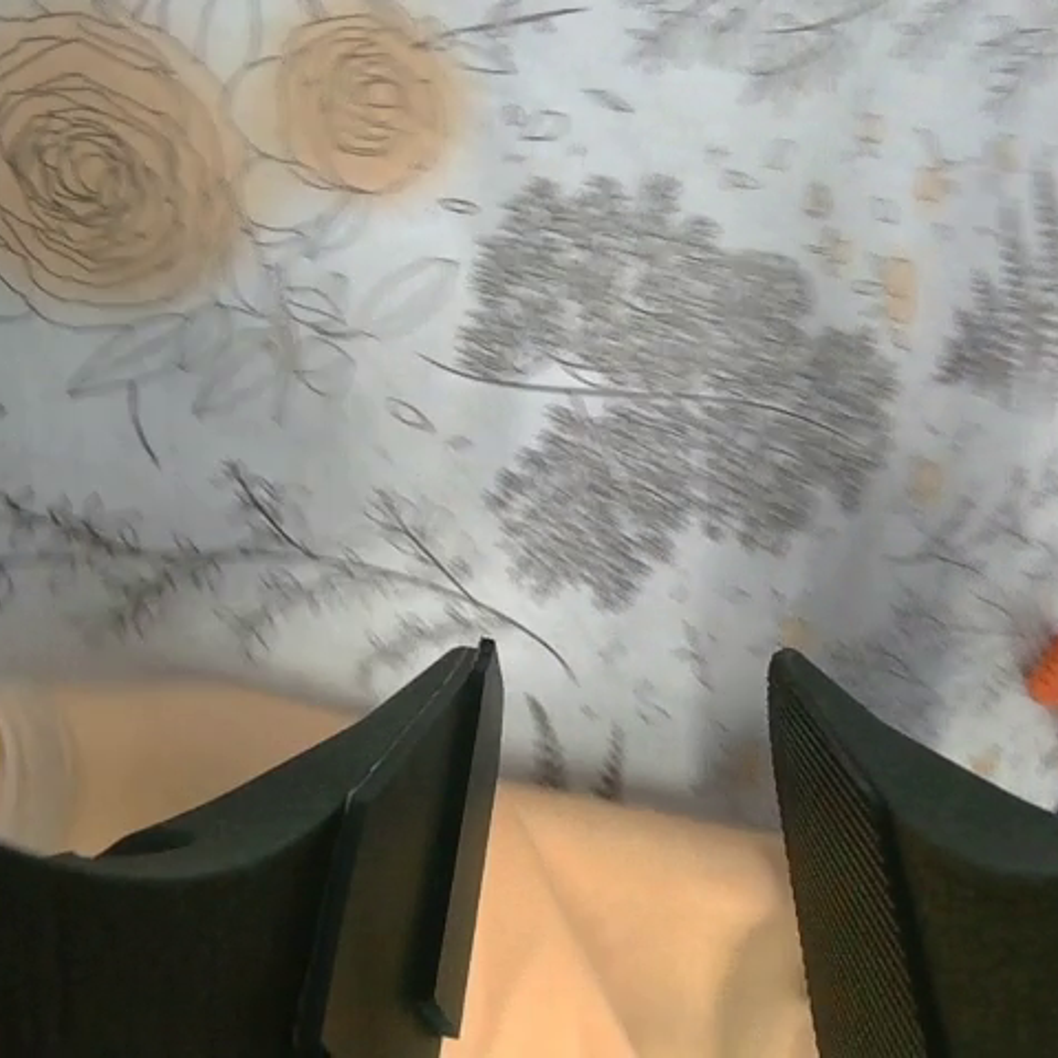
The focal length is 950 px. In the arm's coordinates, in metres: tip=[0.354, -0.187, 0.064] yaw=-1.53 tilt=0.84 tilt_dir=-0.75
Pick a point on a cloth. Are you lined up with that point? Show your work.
Cloth: at (633, 964)
Where the gripper would land if it went straight down: (470, 570)
Offset right in the image ≈ 0.026 m
Offset up in the image ≈ -0.099 m
Image right, in the arm's axes = (cos(yaw), sin(yaw)) = (cos(-1.53), sin(-1.53)) = (0.041, -0.999)
Image up, in the arm's axes = (-sin(yaw), cos(yaw)) = (0.999, 0.041)
Move = offset right × image right + offset up × image up = 0.026 × (0.041, -0.999) + (-0.099) × (0.999, 0.041) = (-0.098, -0.030) m
Target = tip + move = (0.354, -0.187) + (-0.098, -0.030) = (0.256, -0.217) m
Distance to move = √((-0.098)² + (-0.030)²) = 0.102 m
Lined up (within 0.02 m)? 0.102 ≥ 0.02, so no
